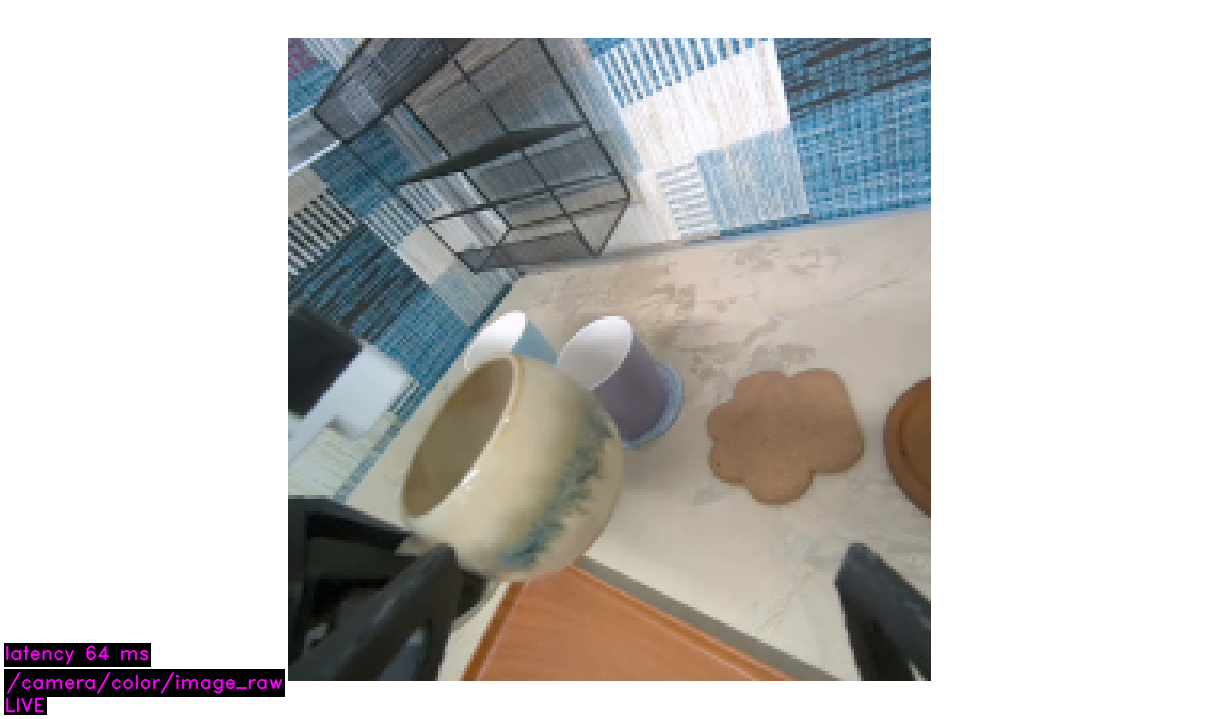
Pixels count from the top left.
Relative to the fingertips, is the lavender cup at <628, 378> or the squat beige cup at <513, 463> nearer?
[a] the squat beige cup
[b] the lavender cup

a

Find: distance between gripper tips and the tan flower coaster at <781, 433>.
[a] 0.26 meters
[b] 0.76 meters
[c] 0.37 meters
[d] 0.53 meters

a

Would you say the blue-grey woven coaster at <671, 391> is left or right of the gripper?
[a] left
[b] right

b

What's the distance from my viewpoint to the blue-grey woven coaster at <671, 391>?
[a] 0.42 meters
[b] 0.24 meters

a

